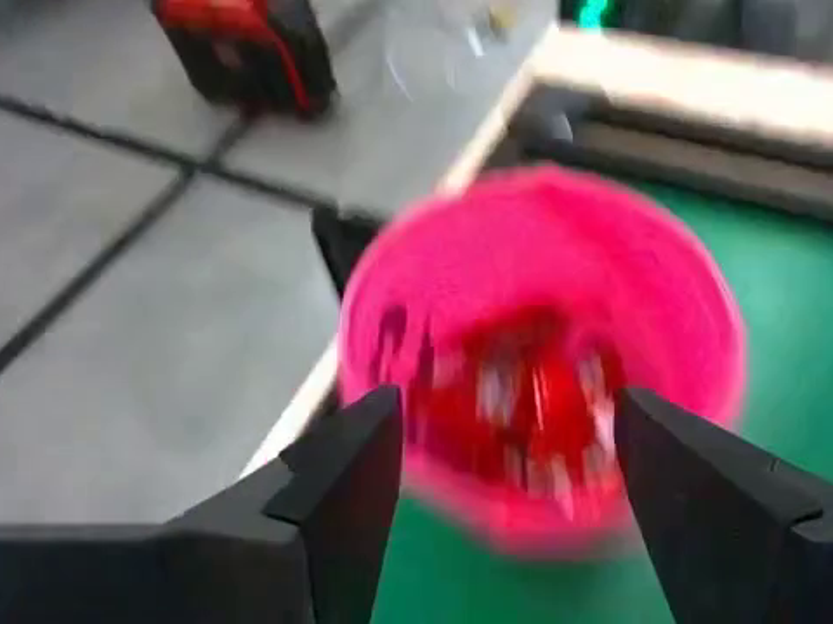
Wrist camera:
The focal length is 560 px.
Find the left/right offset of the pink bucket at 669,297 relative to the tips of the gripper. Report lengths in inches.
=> Right 3.0 inches
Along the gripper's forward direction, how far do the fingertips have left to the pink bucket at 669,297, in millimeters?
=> 131 millimeters
